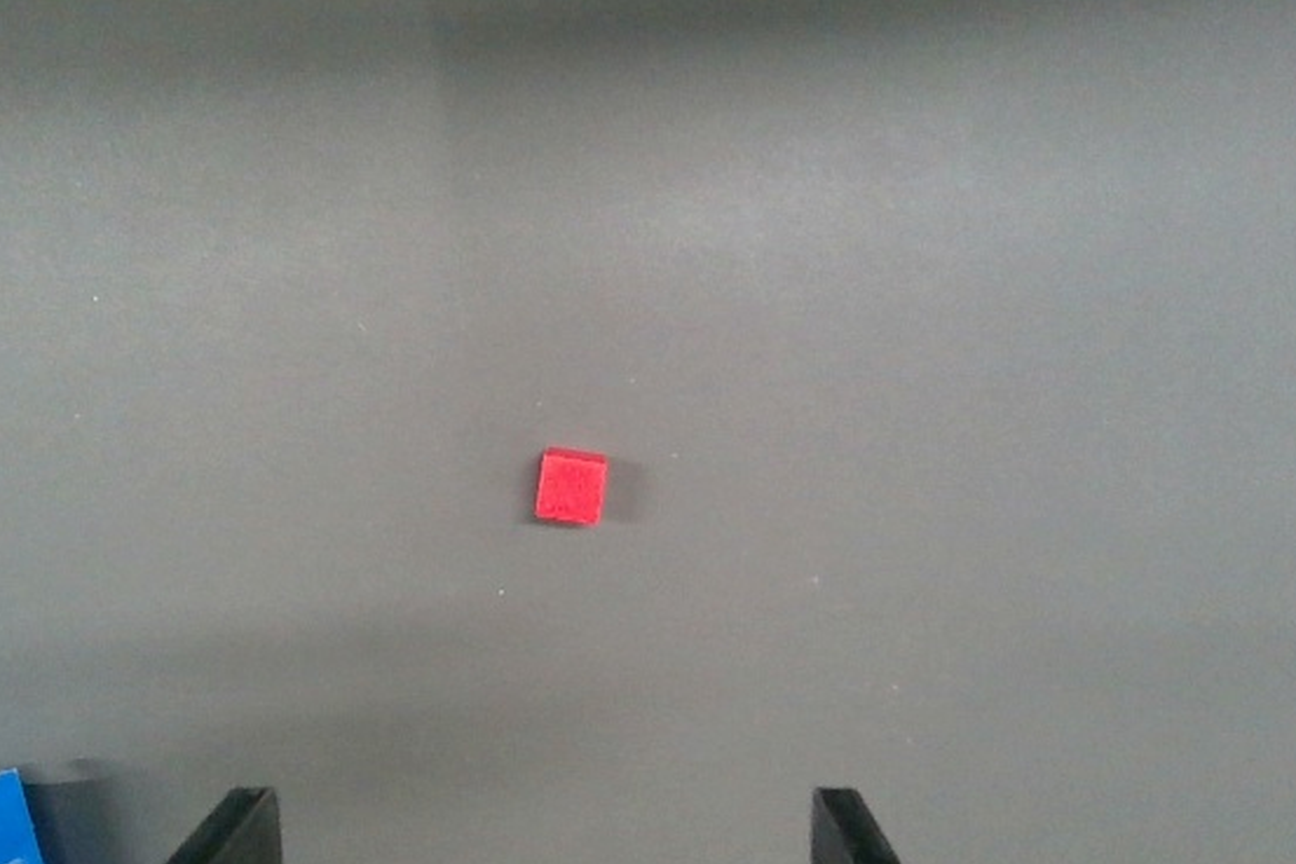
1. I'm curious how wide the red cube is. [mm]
37
